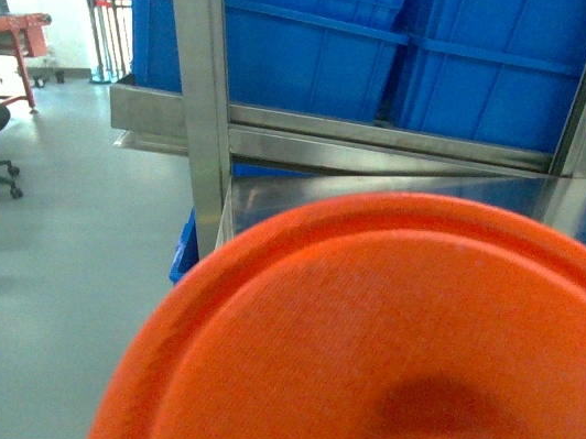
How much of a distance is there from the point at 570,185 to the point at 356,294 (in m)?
0.80

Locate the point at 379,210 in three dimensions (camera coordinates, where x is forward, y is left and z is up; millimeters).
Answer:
(88, -17, 2)

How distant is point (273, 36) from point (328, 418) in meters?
0.78

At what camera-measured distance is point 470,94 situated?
78.0 centimetres

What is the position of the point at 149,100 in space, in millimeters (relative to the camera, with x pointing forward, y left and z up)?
(715, 228, 188)

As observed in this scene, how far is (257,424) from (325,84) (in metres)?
0.80

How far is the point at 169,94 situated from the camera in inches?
28.26

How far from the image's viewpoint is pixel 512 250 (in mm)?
85

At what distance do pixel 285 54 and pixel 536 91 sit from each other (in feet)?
1.44

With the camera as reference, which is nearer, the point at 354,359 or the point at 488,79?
the point at 354,359

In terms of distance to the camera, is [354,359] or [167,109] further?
[167,109]

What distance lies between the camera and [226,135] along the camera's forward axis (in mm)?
703

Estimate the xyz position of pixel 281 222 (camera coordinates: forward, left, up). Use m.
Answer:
(0.088, 0.002, -0.001)

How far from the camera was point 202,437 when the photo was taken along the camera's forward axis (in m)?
0.07

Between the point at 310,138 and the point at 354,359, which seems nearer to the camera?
the point at 354,359

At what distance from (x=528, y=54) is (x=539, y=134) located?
5.83 inches

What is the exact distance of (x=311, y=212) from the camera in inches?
3.49

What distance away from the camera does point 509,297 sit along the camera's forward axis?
0.08 meters

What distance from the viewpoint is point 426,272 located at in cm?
8.2

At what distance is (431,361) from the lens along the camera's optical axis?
8.1 centimetres
